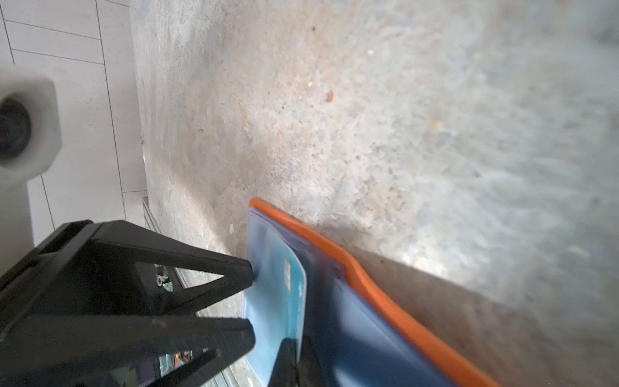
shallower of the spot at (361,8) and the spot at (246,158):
The spot at (361,8)
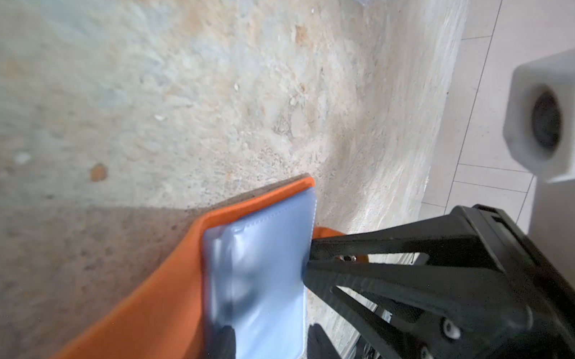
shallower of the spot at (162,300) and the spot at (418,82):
The spot at (162,300)
